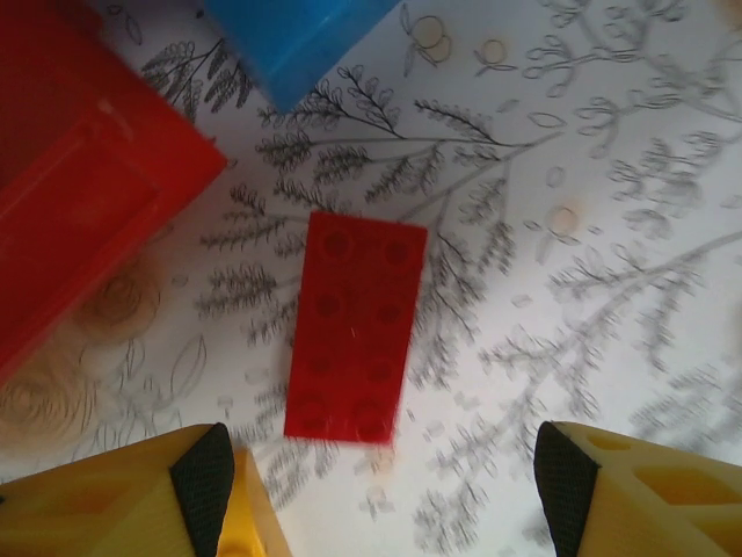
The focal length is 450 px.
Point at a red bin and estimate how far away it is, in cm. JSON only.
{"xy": [81, 197], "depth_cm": 9.3}
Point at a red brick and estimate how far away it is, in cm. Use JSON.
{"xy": [355, 344], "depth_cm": 12.2}
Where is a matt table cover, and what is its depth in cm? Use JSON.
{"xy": [603, 232], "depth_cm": 14.3}
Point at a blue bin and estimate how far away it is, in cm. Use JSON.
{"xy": [304, 41], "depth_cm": 7.8}
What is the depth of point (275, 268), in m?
0.136
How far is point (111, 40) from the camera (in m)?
0.124
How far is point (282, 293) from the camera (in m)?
0.138
